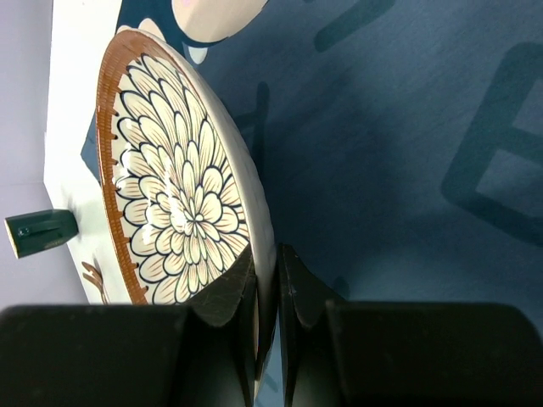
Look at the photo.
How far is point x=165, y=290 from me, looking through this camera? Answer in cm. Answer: 24.7 cm.
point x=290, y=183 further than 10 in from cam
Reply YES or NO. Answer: NO.
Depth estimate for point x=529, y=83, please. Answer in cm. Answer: 10.1 cm.
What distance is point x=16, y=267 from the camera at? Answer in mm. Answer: 810 mm.
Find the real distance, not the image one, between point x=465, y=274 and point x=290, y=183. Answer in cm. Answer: 9.5 cm.
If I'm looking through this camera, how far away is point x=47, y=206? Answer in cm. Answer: 89.3 cm.
